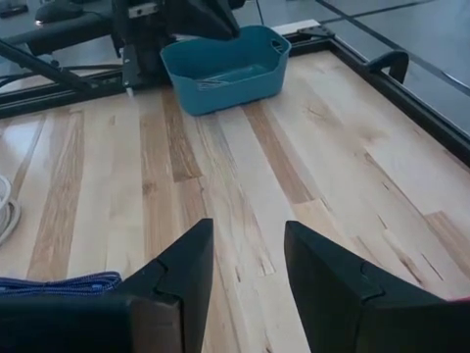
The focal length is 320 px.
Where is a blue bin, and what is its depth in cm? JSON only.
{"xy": [226, 74], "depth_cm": 61.8}
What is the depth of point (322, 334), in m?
0.076
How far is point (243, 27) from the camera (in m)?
0.584
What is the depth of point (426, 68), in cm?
235.5
